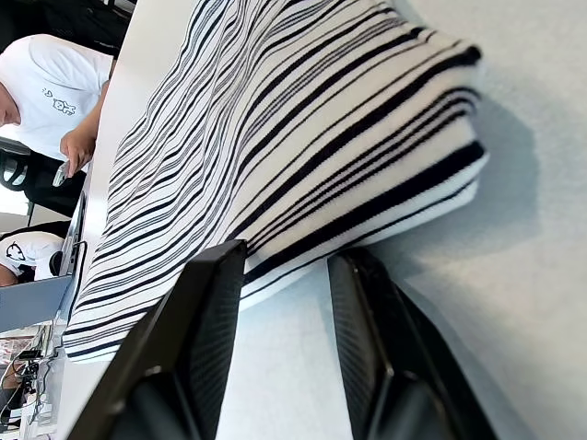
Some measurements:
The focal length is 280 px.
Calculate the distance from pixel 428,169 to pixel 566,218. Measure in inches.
1.3 inches
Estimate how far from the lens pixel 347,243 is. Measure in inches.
3.2 inches
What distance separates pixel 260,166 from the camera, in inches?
4.3 inches
